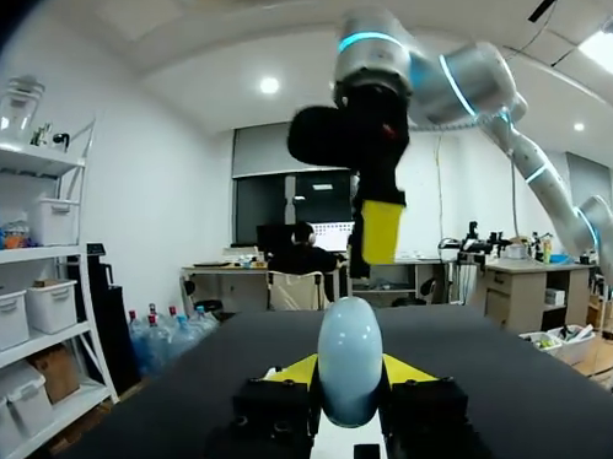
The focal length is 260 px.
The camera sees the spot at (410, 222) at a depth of two hundred sixty-six centimetres.
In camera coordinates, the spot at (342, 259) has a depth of two hundred fifty-five centimetres.
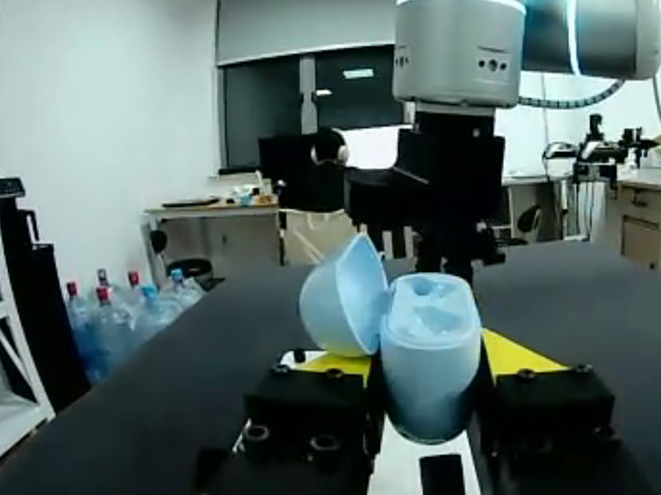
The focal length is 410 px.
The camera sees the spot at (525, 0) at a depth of twenty-two centimetres.
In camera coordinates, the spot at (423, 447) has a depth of twenty-four centimetres.
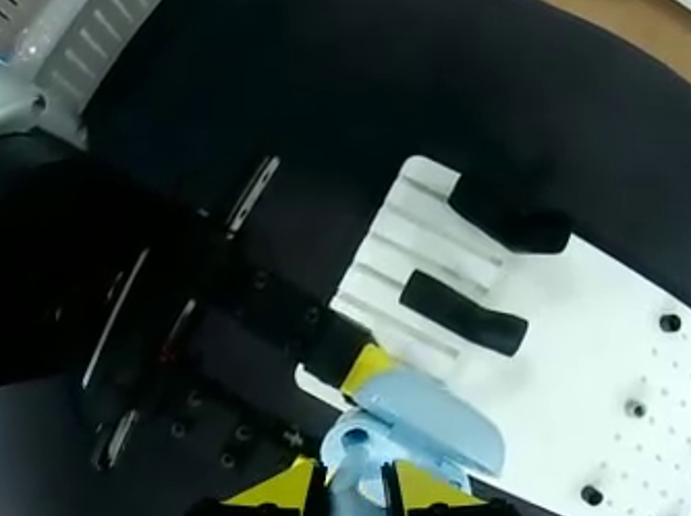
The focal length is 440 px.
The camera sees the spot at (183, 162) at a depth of twenty-nine centimetres.
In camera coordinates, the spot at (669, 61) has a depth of one hundred four centimetres.
